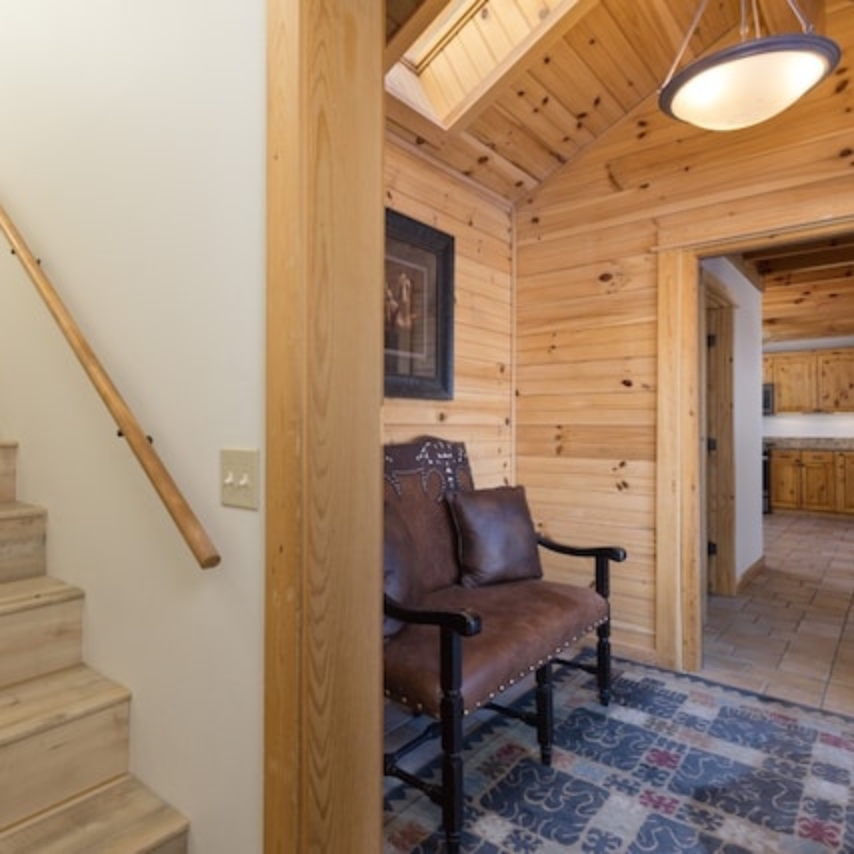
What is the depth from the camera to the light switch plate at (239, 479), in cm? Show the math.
Edge pixels: (239, 448), (239, 509)
Real span across the view ≈ 12.3 cm
Apparent span = 509 − 448 = 61 px
Focal length ≈ 600 px
Distance from the camera = focal length × real span ÷ apparent span = 600 × 12.3 ÷ 61 = 121.0 cm
